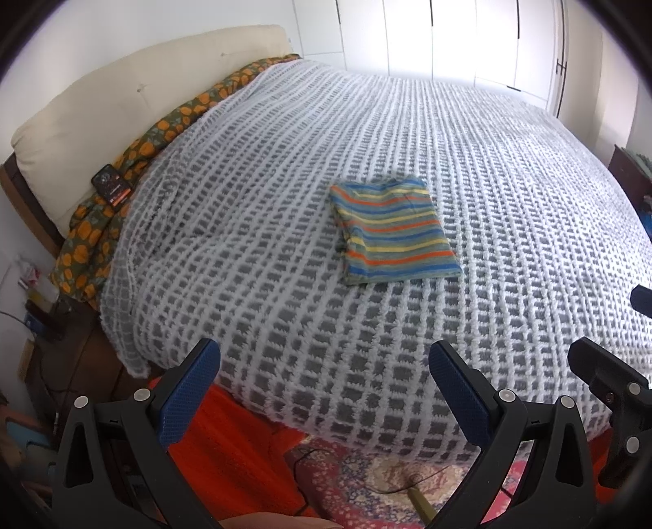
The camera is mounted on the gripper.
real distance the striped garment located at (x=393, y=232) to the surface at (x=388, y=197): 9.8 centimeters
real distance the surface at (x=487, y=314) to the surface at (x=170, y=345): 46.9 centimeters
real distance the surface at (x=439, y=204) to the surface at (x=228, y=90): 75.7 centimeters
